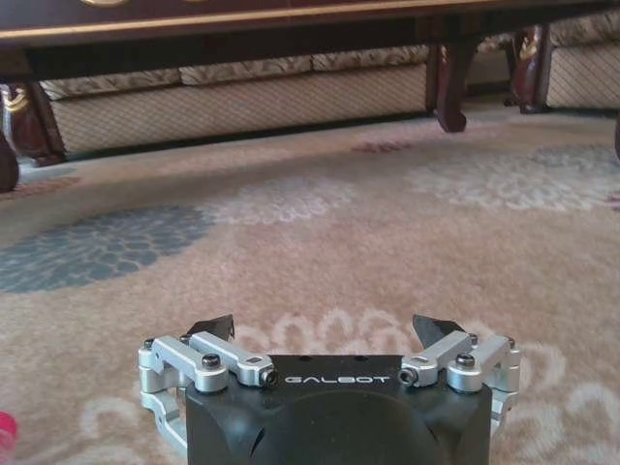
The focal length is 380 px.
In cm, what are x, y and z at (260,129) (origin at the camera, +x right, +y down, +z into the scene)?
(-20.2, -47.5, 170.5)

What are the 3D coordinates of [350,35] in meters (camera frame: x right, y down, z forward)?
(0.136, -0.600, 1.134)

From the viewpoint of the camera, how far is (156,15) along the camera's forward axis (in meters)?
0.48

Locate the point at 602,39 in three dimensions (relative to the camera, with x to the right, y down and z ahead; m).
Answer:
(0.970, -0.640, 1.231)

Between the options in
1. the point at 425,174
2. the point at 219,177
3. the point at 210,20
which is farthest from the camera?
the point at 219,177

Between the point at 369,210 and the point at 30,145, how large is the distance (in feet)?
5.03

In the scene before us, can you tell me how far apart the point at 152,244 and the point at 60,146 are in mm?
1293

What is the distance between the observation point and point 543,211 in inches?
22.88

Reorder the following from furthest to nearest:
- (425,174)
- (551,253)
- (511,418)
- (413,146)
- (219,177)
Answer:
(413,146) → (219,177) → (425,174) → (551,253) → (511,418)

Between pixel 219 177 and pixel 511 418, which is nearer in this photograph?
pixel 511 418

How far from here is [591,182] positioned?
68.8 cm

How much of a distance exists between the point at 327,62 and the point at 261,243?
126.8 centimetres

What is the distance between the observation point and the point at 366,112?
175.8 centimetres

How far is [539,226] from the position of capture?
53.3 centimetres

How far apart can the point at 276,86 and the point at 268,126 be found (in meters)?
0.17

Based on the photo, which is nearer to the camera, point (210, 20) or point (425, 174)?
point (210, 20)

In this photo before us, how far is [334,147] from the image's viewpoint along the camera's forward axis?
1295 mm

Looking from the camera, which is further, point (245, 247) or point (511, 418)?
point (245, 247)

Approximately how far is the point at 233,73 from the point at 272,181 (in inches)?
32.92

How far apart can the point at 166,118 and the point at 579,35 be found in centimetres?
158.0

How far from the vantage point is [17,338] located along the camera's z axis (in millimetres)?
400

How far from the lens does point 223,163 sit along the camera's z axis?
1.25 metres

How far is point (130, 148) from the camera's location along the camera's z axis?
1.66 metres
